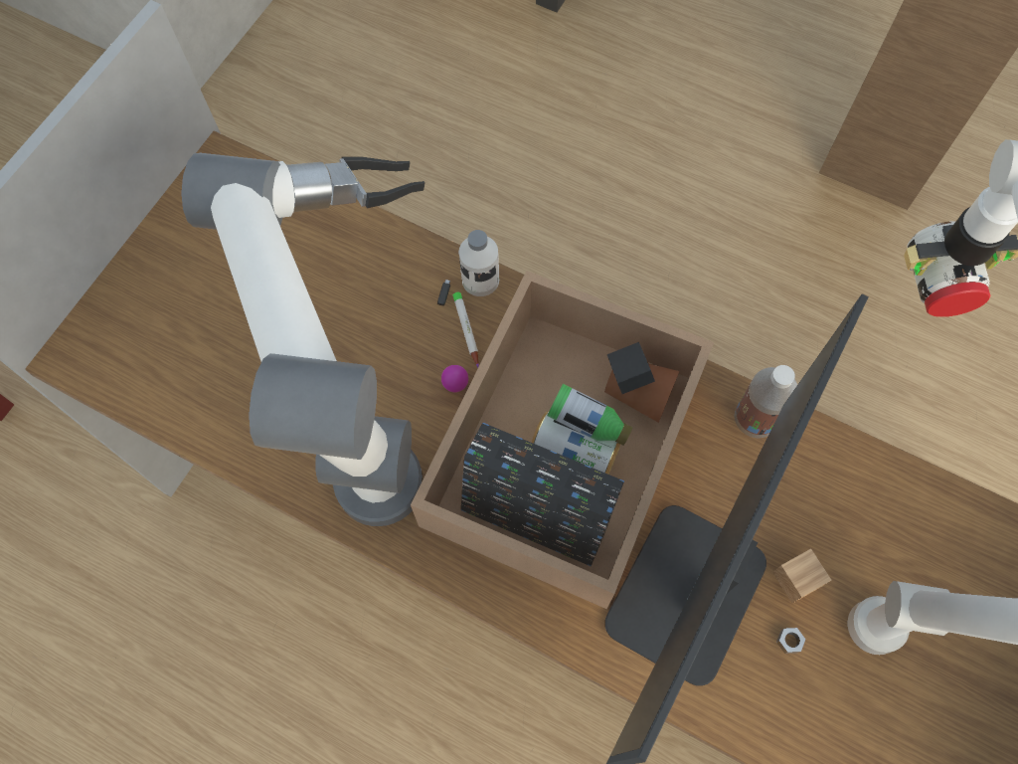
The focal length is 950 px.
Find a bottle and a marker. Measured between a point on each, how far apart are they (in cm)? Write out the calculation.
Bottle: at (589, 416), depth: about 135.9 cm
Marker: at (466, 326), depth: about 152.9 cm
Difference in the image plane: about 22.8 cm
Depth difference = 152.9 - 135.9 = 17.0 cm
Straight-line distance = sqrt(difference in the image plane^2 + depth difference^2) = sqrt(22.8^2 + 17.0^2) = 28.4 cm
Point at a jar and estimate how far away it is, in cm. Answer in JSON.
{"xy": [949, 279], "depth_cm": 122.6}
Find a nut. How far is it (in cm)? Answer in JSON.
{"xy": [798, 639], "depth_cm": 133.7}
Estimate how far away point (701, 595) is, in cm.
105.1
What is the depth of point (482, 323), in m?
1.546
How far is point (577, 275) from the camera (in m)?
2.389
